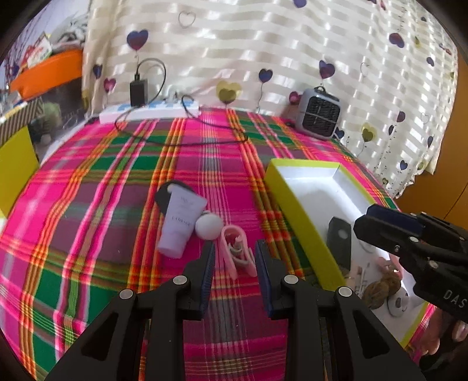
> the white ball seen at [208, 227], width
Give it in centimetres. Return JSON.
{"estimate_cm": 2.4}
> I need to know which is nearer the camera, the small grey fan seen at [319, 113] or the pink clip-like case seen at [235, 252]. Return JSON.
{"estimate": "pink clip-like case"}
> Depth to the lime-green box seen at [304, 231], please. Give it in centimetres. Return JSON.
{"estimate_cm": 17.1}
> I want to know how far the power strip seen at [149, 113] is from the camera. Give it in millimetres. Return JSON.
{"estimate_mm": 349}
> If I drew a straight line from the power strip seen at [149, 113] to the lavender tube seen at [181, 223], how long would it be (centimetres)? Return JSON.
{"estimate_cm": 33.3}
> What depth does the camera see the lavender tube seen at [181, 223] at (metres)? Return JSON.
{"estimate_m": 0.148}
